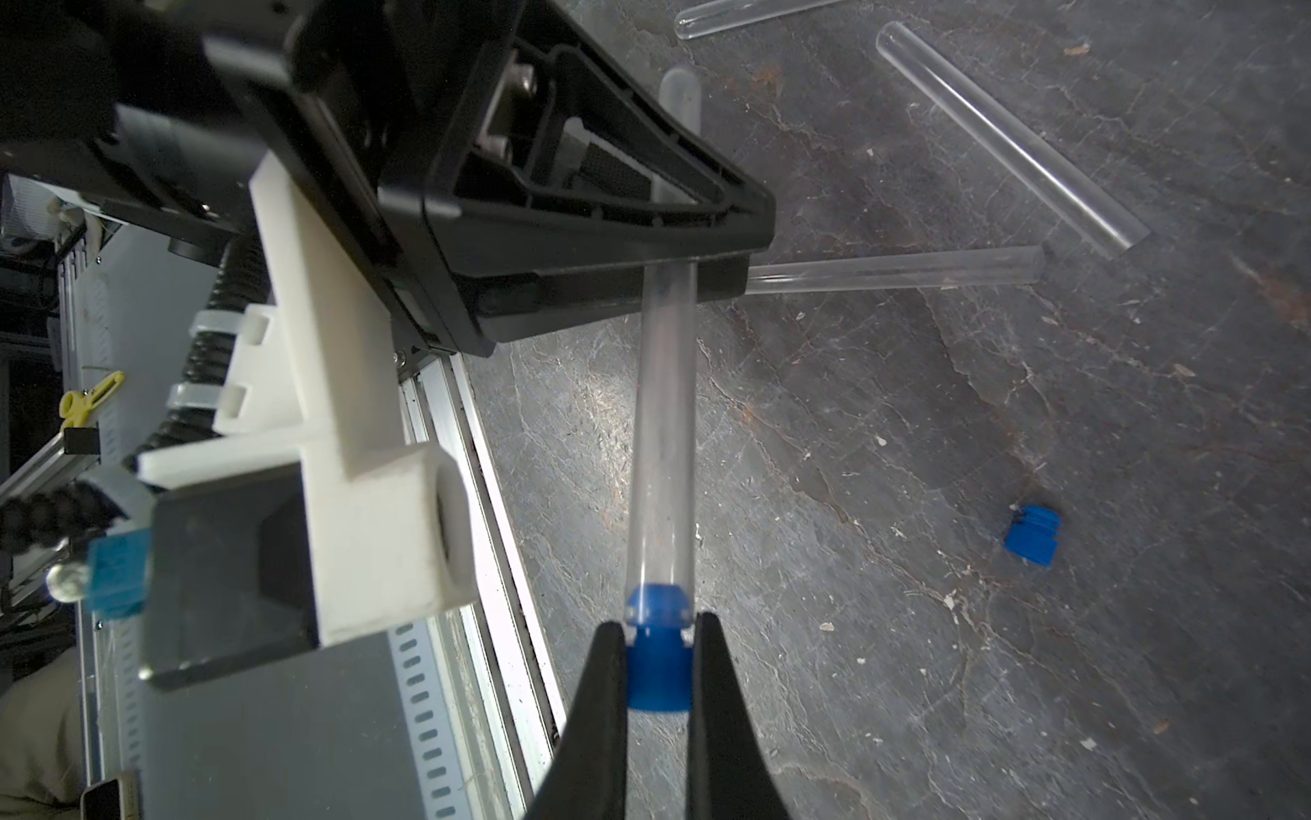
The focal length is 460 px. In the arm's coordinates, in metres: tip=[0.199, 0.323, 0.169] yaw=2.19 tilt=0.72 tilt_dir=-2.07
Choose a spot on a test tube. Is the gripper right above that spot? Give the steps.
Test tube: pixel (657, 590)
Spot straight below the gripper: (648, 659)
Gap right in the picture ~ 0.004 m
Gap up in the picture ~ 0.014 m
Picture right, in the arm's axes = (cos(yaw), sin(yaw)) = (cos(2.19), sin(2.19)) = (-0.580, 0.814)
Picture up, in the arm's axes = (-sin(yaw), cos(yaw)) = (-0.814, -0.580)
Move = gap right * picture right + gap up * picture up = 0.004 * (-0.580, 0.814) + 0.014 * (-0.814, -0.580) = (-0.014, -0.005) m
Target = tip + move = (0.199, 0.323) + (-0.014, -0.005) = (0.185, 0.318) m
Distance to move = sqrt((-0.014)**2 + (-0.005)**2) = 0.015 m
Lined up (within 0.02 m)? 0.015 < 0.02, so yes
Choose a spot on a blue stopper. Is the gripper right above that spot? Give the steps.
Blue stopper: pixel (1031, 539)
Spot straight below the gripper: (648, 659)
Gap right in the picture ~ 0.115 m
Gap up in the picture ~ 0.014 m
Picture right, in the arm's axes = (cos(yaw), sin(yaw)) = (cos(2.19), sin(2.19)) = (-0.580, 0.814)
Picture up, in the arm's axes = (-sin(yaw), cos(yaw)) = (-0.814, -0.580)
Move = gap right * picture right + gap up * picture up = 0.115 * (-0.580, 0.814) + 0.014 * (-0.814, -0.580) = (-0.078, 0.085) m
Target = tip + move = (0.199, 0.323) + (-0.078, 0.085) = (0.121, 0.408) m
Distance to move = sqrt((-0.078)**2 + 0.085**2) = 0.115 m
Lined up (within 0.02 m)? 0.115 >= 0.02, so no
